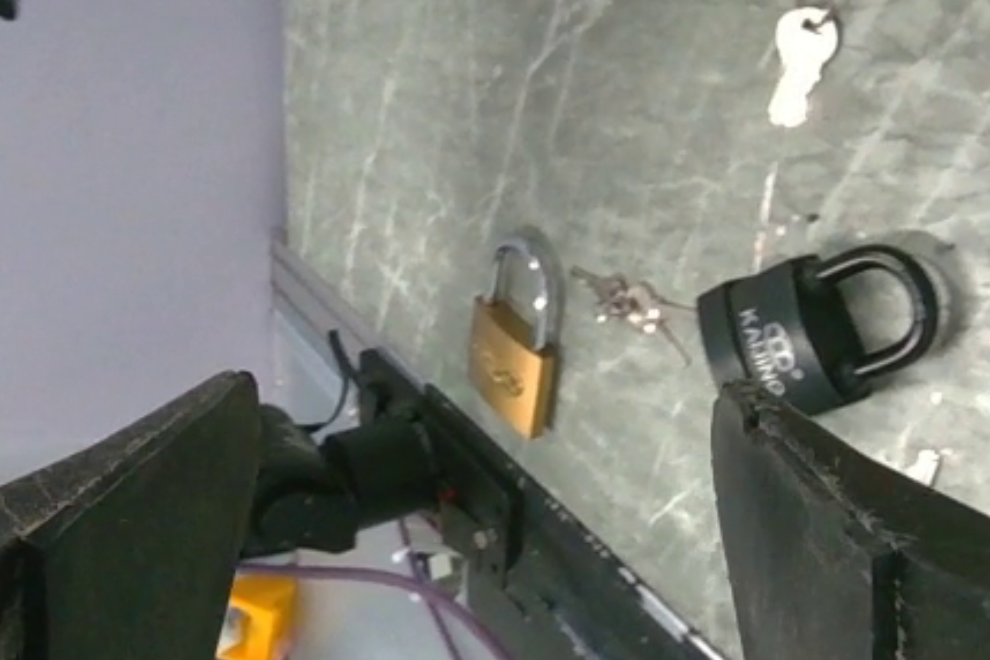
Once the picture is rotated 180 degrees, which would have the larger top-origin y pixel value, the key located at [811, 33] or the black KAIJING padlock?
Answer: The key.
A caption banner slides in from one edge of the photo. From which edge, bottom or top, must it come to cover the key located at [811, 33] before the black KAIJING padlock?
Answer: Top.
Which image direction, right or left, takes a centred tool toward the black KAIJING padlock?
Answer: Right.
